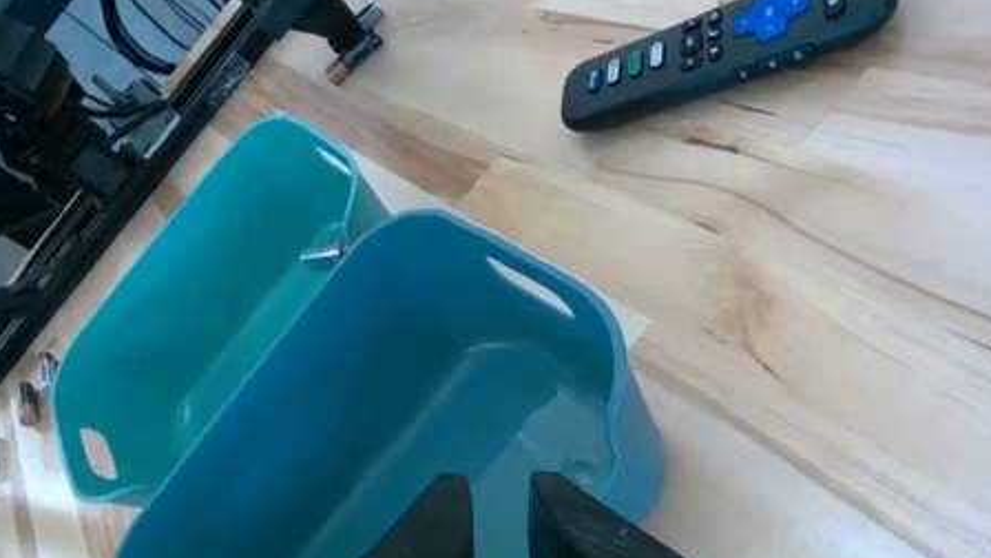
Measured from the fingertips in the gripper frame, the remote lies 6 in right, 4 in up and 9 in forward.
